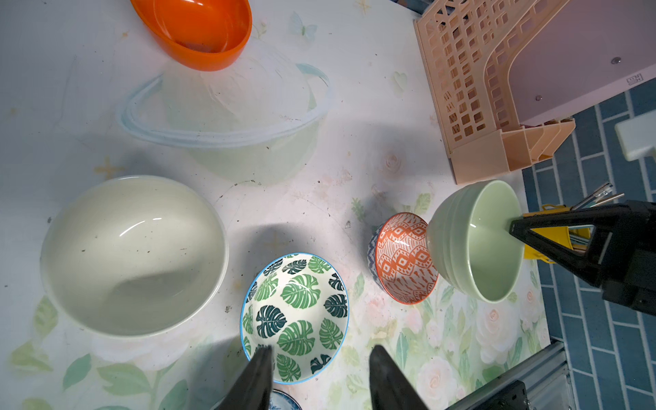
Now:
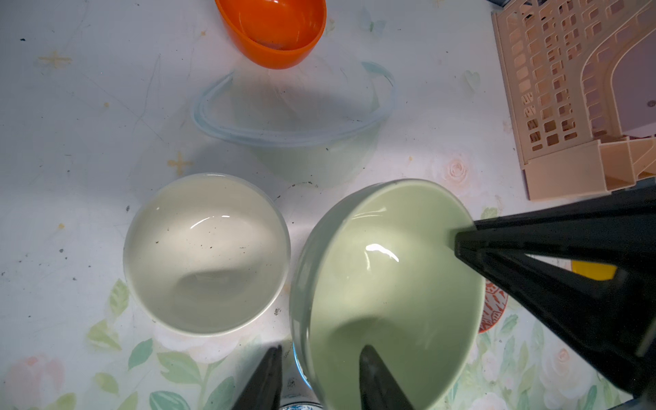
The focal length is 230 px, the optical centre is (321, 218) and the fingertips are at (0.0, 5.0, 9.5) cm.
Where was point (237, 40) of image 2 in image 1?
[162, 42]
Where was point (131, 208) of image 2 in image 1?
[52, 219]
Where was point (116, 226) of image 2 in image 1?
[37, 240]
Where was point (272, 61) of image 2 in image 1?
[203, 63]
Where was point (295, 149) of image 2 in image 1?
[234, 149]
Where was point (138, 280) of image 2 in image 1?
[62, 291]
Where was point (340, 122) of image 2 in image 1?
[279, 121]
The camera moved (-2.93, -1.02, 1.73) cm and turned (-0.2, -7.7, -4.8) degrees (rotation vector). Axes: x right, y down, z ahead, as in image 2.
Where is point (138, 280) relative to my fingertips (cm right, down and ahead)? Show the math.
In image 1: (62, 291)
Lens distortion: small
With the camera's turn undone = (62, 291) rotated by (0.2, 7.7, 4.8) degrees = (119, 263)
Parallax in x = 119 - 138 = -19 px
Pixels from centre = 119 - 321 = -202 px
Depth = (focal length * move right - pixels from centre * move ahead) / parallax = (230 * (-2.93) - (-202) * 1.73) / (-19) = (-673.9 - (-349.46)) / (-19) = -324.44 / (-19) = 17.1 cm
Right of the camera: about -13.5 cm
Down from the camera: about 4.3 cm
Offset = (right, down, depth) - fingertips = (-13.5, 4.3, 17.1) - (0.0, 5.0, 9.5) = (-13.5, -0.7, 7.6) cm
If I closed now, would that point be between the fingertips? no
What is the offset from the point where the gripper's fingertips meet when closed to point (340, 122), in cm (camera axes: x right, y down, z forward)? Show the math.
In image 1: (279, 121)
Lens distortion: small
With the camera's turn undone = (279, 121) rotated by (0.2, 7.7, 4.8) degrees = (318, 119)
Parallax in x = 318 - 340 = -22 px
Pixels from centre = 318 - 321 = -3 px
Depth = (focal length * move right - pixels from centre * move ahead) / parallax = (230 * (-2.93) - (-3) * 1.73) / (-22) = (-673.9 - (-5.19)) / (-22) = -668.71 / (-22) = 30.4 cm
Right of the camera: about 2.6 cm
Down from the camera: about -11.9 cm
Offset = (right, down, depth) - fingertips = (2.6, -11.9, 30.4) - (0.0, 5.0, 9.5) = (2.6, -16.9, 20.9) cm
If I closed now, would that point be between the fingertips? no
